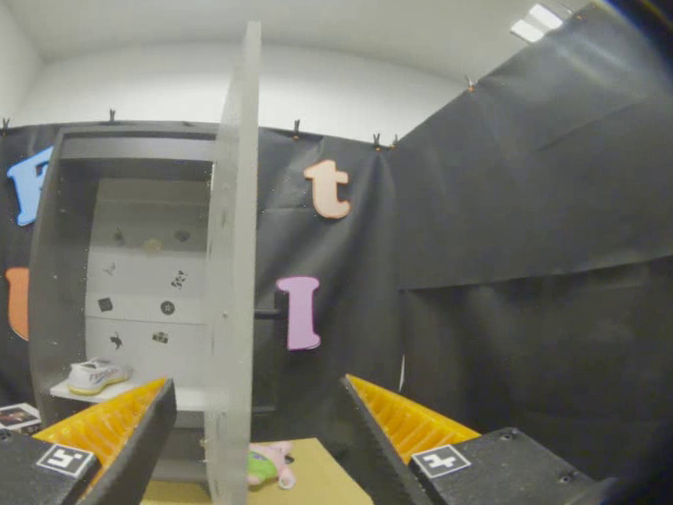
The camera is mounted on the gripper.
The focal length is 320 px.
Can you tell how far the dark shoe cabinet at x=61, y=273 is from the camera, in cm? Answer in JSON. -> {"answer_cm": 49.6}
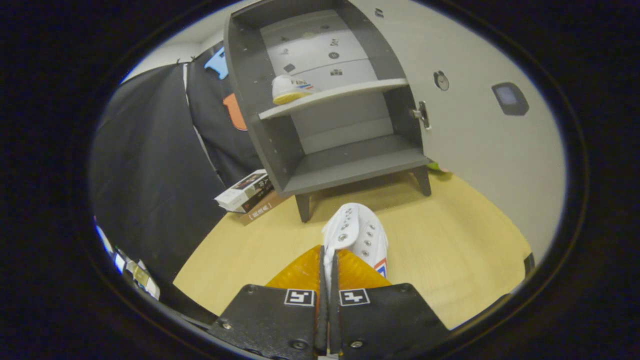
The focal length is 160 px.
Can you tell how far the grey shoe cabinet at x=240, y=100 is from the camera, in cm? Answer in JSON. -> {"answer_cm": 27.9}
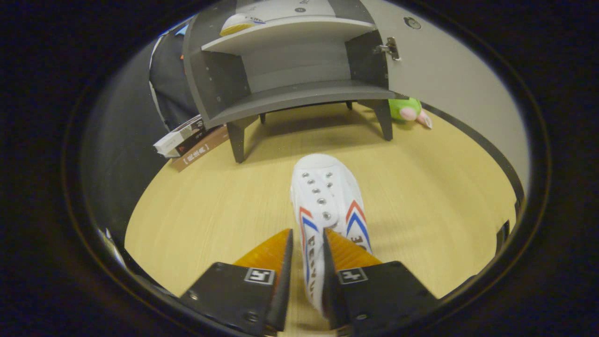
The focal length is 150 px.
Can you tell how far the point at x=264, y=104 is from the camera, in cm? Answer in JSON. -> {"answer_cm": 21.5}
